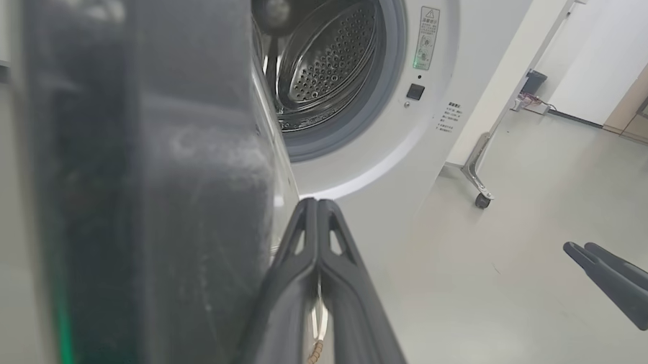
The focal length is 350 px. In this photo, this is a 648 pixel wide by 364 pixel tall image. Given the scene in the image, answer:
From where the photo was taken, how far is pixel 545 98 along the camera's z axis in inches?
119.56

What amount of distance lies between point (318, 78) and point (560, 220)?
4.066 feet

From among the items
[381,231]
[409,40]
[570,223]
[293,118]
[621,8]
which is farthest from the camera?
[621,8]

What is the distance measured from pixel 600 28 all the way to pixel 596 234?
2.243 m

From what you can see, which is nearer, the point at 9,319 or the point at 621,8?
the point at 9,319

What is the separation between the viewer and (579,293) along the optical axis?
0.987 meters

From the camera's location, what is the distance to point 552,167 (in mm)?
1753

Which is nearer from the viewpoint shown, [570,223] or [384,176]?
[384,176]

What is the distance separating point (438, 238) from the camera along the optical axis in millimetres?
1000

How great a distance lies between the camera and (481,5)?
14.97 inches

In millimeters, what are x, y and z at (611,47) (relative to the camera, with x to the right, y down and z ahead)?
(2298, -1072, 2741)

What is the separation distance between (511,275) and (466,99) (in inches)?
27.17

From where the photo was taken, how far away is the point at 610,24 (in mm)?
2625

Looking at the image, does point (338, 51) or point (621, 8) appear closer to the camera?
point (338, 51)

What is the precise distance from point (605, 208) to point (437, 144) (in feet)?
4.829

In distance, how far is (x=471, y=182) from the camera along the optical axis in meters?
1.264

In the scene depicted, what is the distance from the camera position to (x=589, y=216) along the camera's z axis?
1427 millimetres

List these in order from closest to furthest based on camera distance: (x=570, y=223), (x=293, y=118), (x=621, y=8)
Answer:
1. (x=293, y=118)
2. (x=570, y=223)
3. (x=621, y=8)

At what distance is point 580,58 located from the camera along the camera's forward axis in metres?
2.786

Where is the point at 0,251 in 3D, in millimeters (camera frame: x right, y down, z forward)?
(-550, 121, 577)

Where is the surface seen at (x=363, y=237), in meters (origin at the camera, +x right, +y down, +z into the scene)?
(0.063, 0.089, 0.590)

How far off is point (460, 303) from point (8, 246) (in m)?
0.895

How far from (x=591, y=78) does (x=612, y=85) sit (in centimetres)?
20.7
